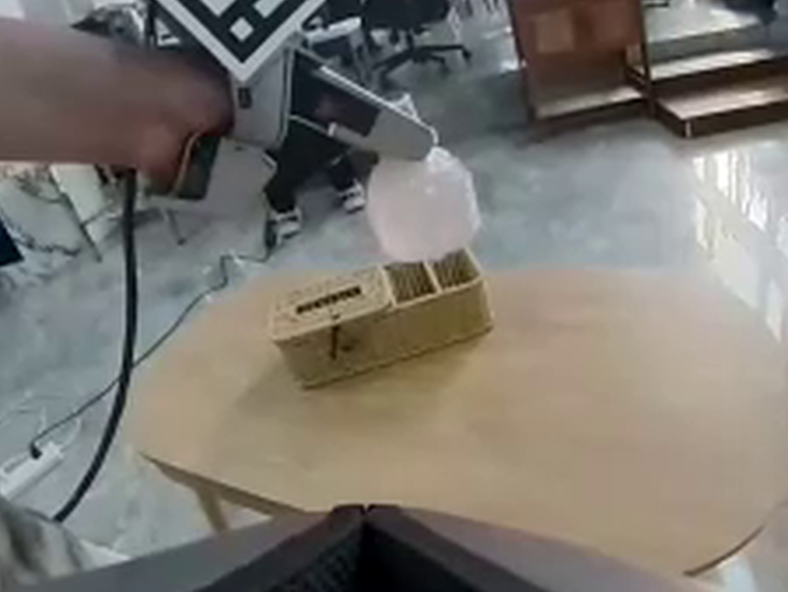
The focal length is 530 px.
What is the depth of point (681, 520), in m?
0.46
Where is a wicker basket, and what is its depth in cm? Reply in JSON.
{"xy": [348, 324], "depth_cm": 75.3}
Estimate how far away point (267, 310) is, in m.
1.04
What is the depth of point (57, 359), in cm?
217.8
